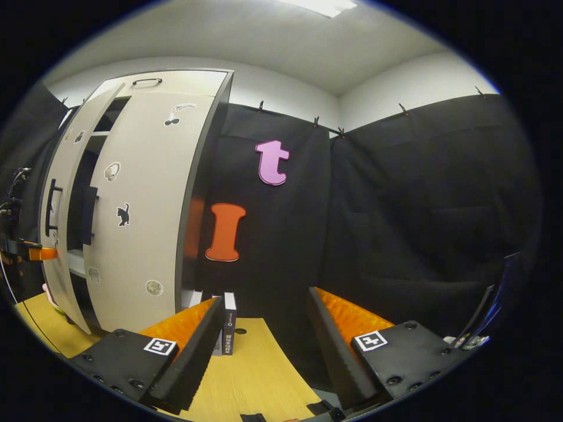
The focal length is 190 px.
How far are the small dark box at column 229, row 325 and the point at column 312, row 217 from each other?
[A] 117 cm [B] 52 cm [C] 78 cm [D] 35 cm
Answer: [C]
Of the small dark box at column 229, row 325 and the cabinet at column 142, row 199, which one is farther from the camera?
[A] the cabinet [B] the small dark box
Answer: [B]
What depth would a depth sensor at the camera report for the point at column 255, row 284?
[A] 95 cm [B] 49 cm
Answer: [A]
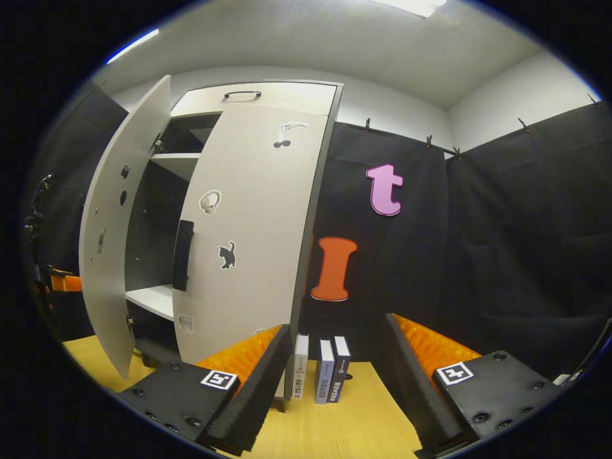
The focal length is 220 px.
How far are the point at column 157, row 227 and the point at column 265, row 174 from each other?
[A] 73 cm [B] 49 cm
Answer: [B]
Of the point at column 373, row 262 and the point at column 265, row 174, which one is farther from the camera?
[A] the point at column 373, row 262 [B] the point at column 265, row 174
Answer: [A]
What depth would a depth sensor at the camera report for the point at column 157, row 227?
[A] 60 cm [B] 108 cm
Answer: [A]
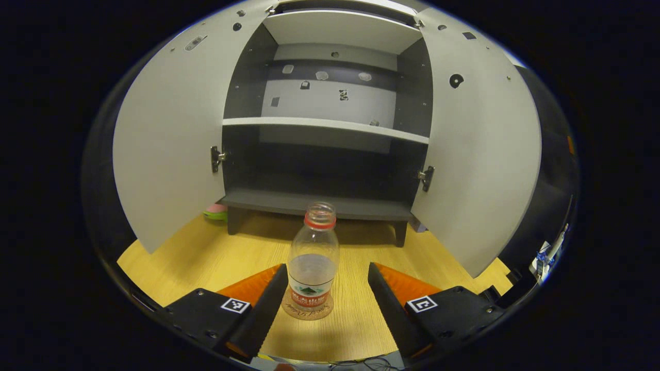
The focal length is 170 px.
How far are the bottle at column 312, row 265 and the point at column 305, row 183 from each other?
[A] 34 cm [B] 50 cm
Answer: [A]
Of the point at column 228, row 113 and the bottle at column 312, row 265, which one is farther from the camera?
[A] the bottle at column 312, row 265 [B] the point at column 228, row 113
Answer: [B]
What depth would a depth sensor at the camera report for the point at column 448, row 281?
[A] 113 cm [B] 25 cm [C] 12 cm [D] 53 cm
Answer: [B]
